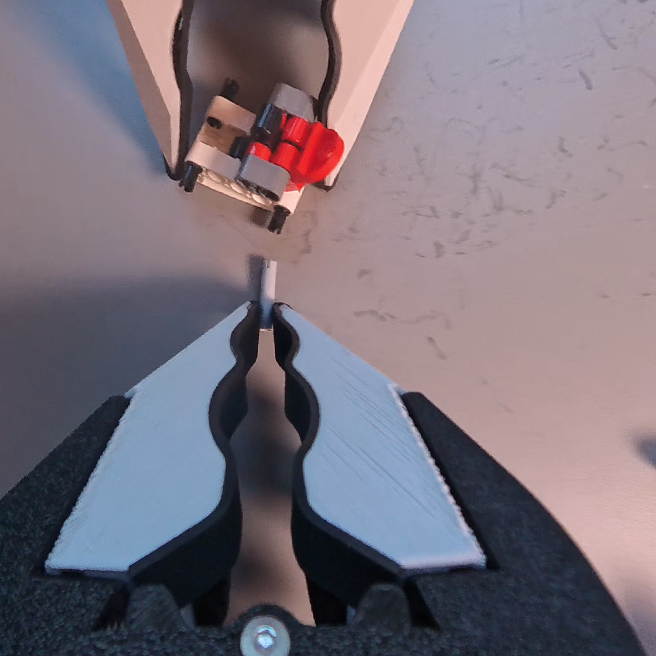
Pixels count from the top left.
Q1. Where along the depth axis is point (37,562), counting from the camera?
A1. About 5.7 centimetres from the camera.

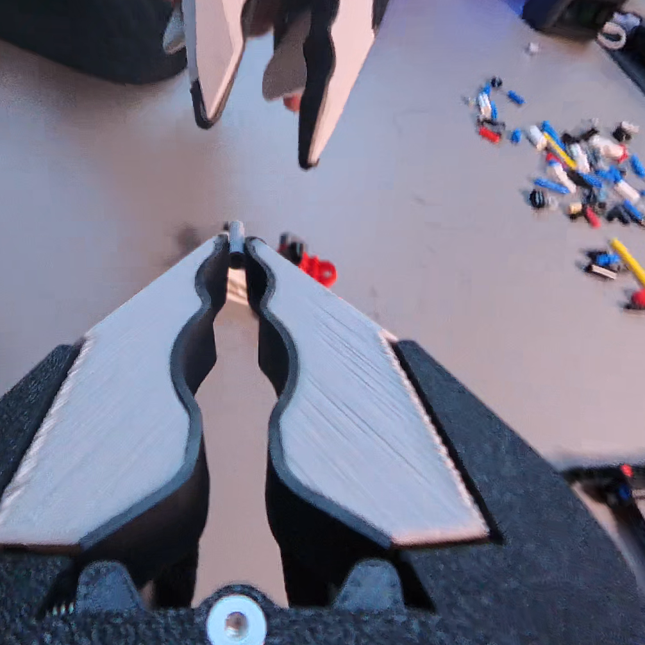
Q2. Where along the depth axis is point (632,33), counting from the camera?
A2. About 59.0 centimetres from the camera.

